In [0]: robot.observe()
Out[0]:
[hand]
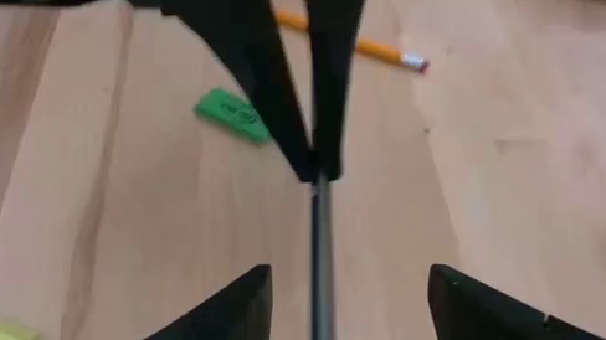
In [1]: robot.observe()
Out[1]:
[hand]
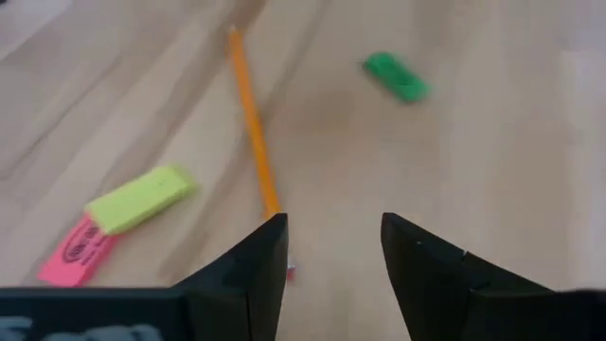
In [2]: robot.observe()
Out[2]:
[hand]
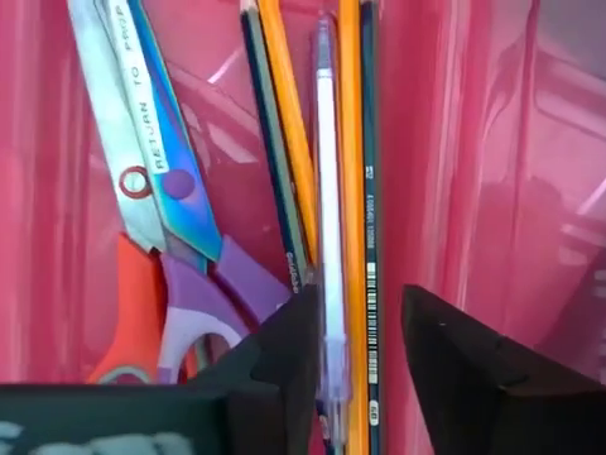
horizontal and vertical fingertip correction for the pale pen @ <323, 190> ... 10 mm to the left, then 19 mm up.
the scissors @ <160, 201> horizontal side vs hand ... Left.
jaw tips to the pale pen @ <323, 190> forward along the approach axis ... 38 mm.
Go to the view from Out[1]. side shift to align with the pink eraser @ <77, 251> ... 125 mm to the left.
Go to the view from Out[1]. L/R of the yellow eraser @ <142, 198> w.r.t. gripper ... Left.
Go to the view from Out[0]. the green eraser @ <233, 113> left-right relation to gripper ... Left.
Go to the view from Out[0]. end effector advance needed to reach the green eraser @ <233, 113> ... 151 mm.
